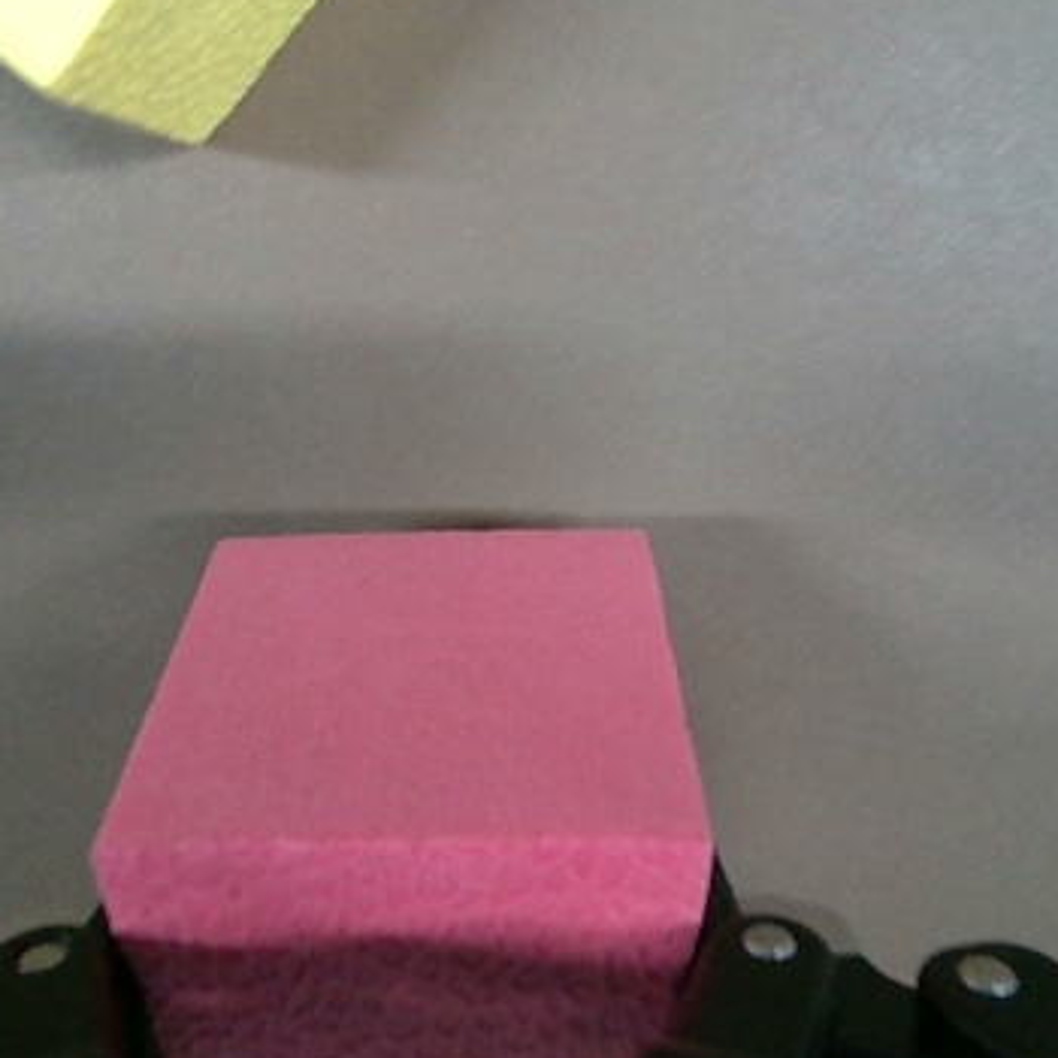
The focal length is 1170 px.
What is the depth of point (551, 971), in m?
0.111
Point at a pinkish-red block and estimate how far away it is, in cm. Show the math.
Pixel: (403, 847)
Edge pixels: (104, 826), (708, 826)
Size in pixels = 708 - 104 = 604 px
Real size: about 5.7 cm
Depth = focal length * real size / size in pixels = 1170 * 5.7 / 604 = 11.0 cm
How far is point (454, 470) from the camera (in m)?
0.199
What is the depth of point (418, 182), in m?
0.195
